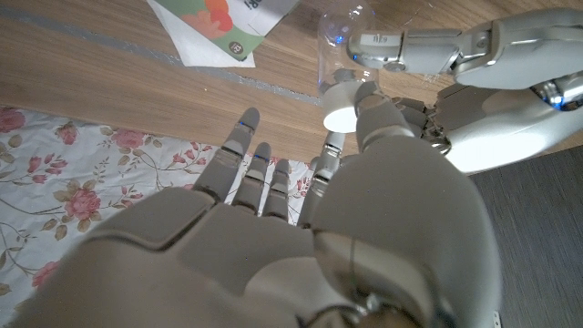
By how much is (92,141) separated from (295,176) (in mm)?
494

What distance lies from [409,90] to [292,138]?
0.260m

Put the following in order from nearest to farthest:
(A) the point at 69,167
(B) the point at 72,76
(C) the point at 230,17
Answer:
(C) the point at 230,17
(B) the point at 72,76
(A) the point at 69,167

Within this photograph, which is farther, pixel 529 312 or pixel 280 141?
pixel 529 312

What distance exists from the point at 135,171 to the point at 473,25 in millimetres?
651

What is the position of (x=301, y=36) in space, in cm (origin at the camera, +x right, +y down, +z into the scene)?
(0.9, -16.0, 26.2)

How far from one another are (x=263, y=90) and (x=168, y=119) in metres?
0.237

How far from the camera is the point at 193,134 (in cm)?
48.8

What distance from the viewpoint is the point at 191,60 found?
0.287 meters

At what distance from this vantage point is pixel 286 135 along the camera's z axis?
1.592 feet

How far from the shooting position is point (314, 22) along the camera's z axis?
244 mm

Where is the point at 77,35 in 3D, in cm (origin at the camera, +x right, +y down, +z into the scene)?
(-28.3, -16.3, 26.4)

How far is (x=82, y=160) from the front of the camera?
1.446ft

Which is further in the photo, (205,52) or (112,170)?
(112,170)

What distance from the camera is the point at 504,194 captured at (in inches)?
59.54

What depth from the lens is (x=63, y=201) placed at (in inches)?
16.27

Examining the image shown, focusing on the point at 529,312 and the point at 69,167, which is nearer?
the point at 69,167

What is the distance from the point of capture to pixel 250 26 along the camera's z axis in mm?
150

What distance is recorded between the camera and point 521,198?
1424 millimetres

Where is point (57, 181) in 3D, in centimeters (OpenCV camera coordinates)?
(-48.8, 2.0, 41.7)

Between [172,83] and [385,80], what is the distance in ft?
1.149

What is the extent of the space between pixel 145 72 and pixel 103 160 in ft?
0.878

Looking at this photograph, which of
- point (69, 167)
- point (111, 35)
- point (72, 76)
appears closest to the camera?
point (111, 35)
